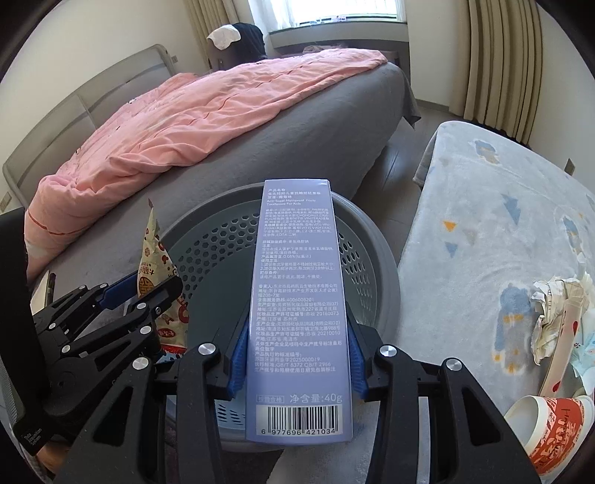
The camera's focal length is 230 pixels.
How far off is the wrapper @ [154, 261] from whoever took this picture?
[A] 585 mm
[B] 368 mm
[C] 146 mm
[D] 232 mm
=> [C] 146 mm
Looking at this photo, is the long lilac toothpaste box @ [298, 298] farther from the camera than the pale blue patterned cloth @ [483, 231]?
[A] No
[B] Yes
=> [A] No
In this picture, how far from the camera is the surface at [232, 391]?
[A] 31 mm
[B] 66 mm
[C] 302 mm
[D] 141 mm
=> [B] 66 mm
Depth estimate for the surface at [187, 290], please.
[A] 279 mm
[B] 141 mm
=> [A] 279 mm
How far from the long lilac toothpaste box @ [298, 298] is the pale blue patterned cloth @ [483, 231]?
[A] 121 mm
[B] 215 mm
[C] 38 mm
[D] 68 mm
=> [B] 215 mm
